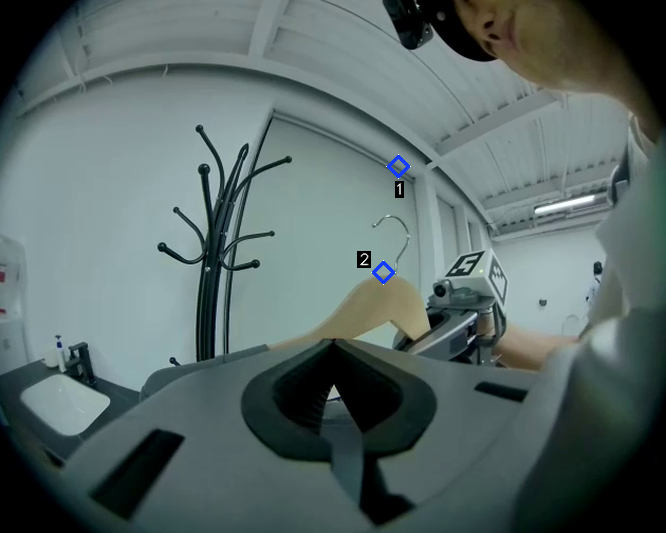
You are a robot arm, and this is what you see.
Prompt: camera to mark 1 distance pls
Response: around 1451 millimetres

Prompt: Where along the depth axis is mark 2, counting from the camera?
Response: around 1199 millimetres

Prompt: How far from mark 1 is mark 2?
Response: around 1164 millimetres

